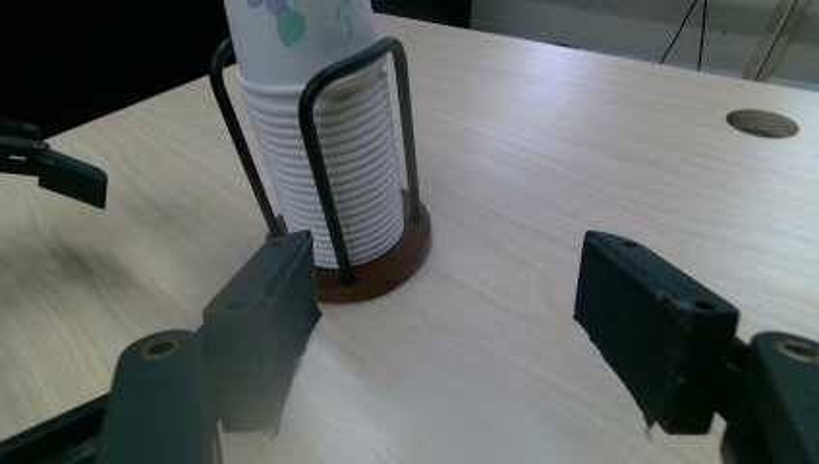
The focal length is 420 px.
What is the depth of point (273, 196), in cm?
32.5
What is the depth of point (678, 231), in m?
0.267
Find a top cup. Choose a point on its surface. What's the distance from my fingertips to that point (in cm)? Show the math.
Where the fingertips would meet: at (441, 255), depth: about 11.2 cm
Top cup: at (294, 35), depth: about 16.7 cm
Forward = object depth - fingertip depth = 16.7 - 11.2 = 5.5 cm
Right of the fingertips: about -5.5 cm
Down from the fingertips: about -8.5 cm
Straight-line distance = sqrt(forward^2 + right^2 + down^2) = sqrt(5.5^2 + (-5.5)^2 + (-8.5)^2) = 11.5 cm
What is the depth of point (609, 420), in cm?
18.4
